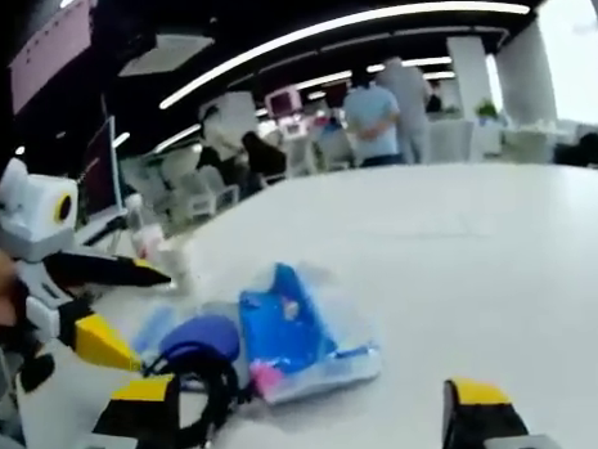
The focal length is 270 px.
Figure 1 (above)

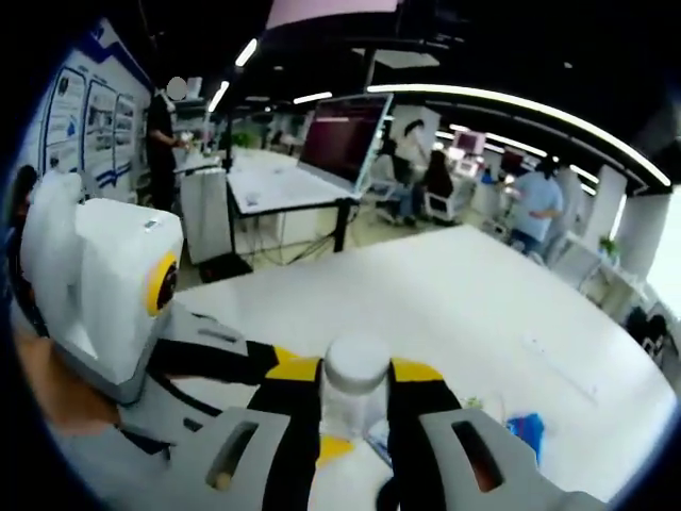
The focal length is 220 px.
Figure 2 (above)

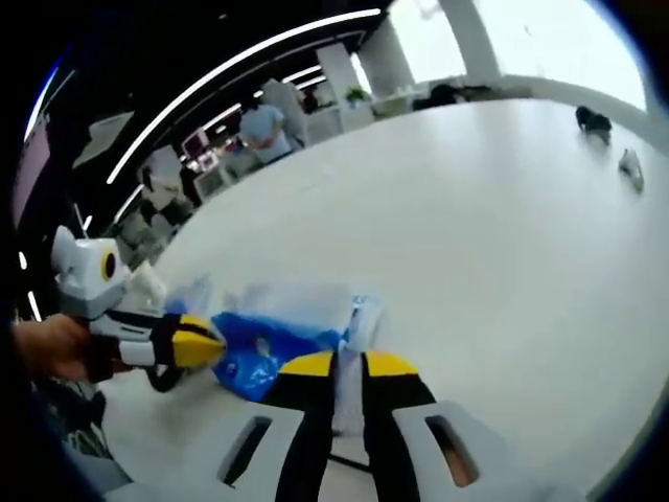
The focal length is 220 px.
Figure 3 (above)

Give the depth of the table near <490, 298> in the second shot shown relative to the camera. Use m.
0.47 meters

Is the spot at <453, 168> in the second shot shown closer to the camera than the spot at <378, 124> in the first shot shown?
No

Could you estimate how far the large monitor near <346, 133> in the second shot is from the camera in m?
0.49 meters

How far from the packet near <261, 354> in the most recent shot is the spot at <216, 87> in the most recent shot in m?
5.86 meters

